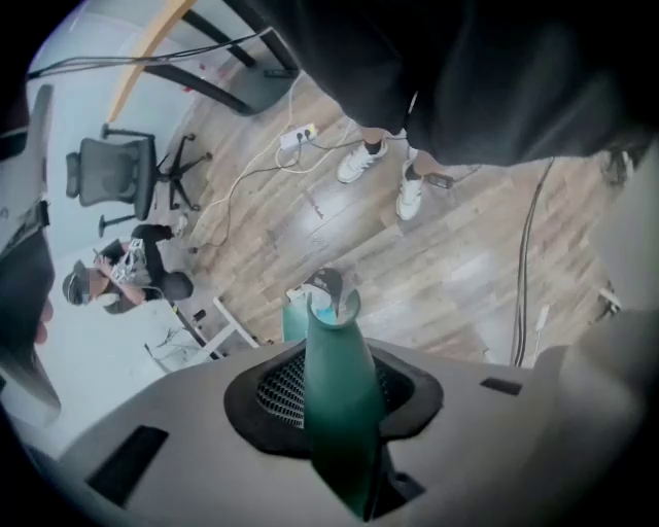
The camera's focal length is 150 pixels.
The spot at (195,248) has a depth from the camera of 113.5 centimeters.
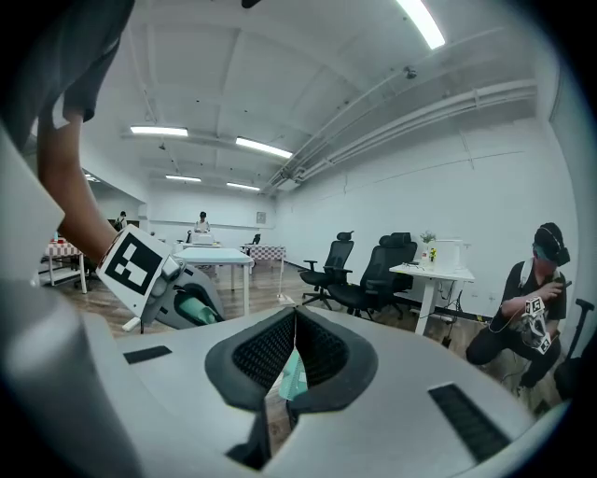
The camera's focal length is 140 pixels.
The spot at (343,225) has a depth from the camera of 315.9 centimeters.
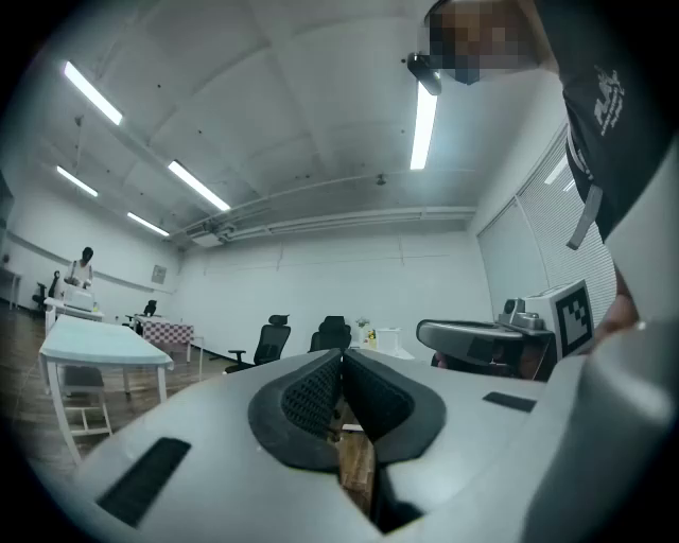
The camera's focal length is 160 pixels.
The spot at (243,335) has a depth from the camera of 297.0 centimeters.
